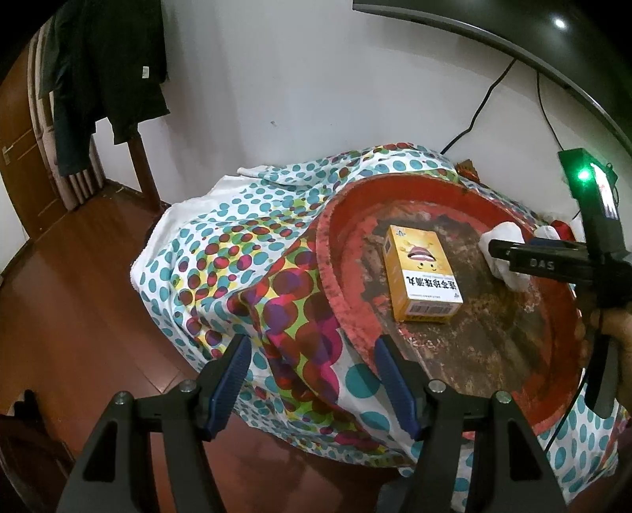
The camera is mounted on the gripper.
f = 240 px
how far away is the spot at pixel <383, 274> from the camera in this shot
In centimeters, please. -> ~21.3 cm
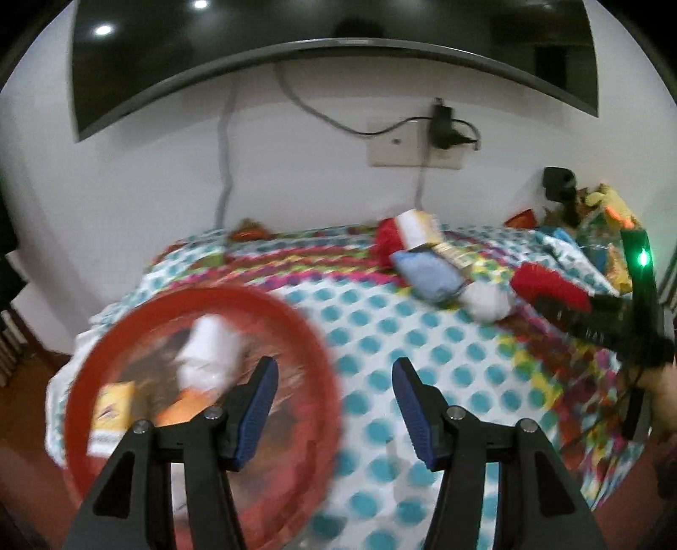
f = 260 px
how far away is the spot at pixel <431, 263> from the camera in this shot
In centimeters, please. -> ~30.1 cm
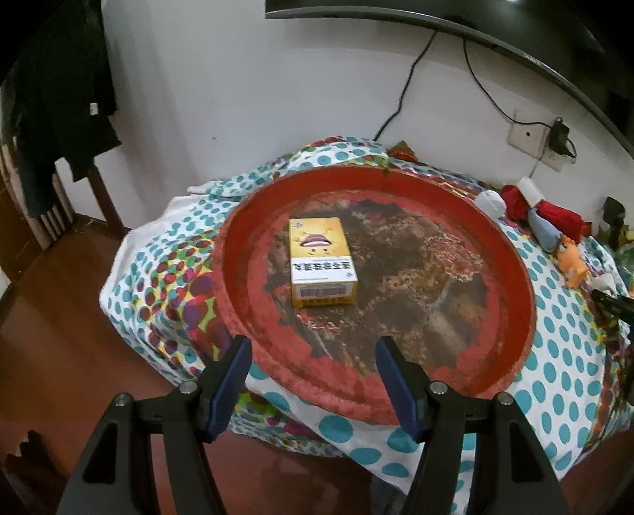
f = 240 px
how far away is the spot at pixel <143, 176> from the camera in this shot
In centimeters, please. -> ~78.0 cm
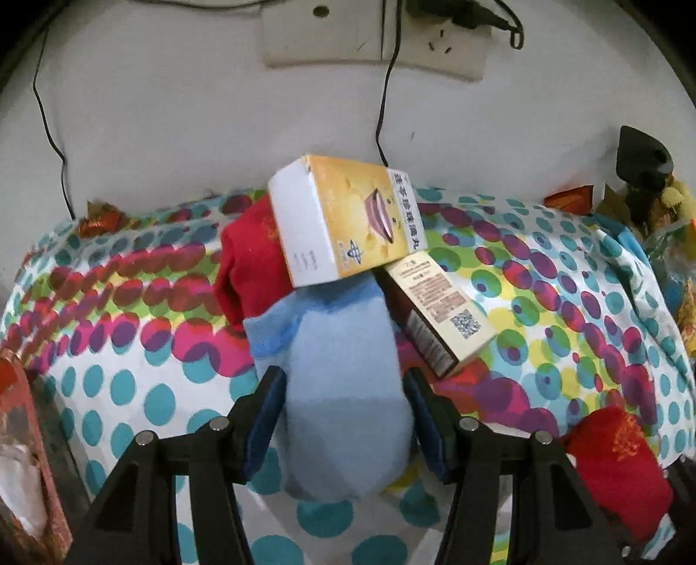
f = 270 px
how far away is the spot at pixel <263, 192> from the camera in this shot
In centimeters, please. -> ~21.8 cm
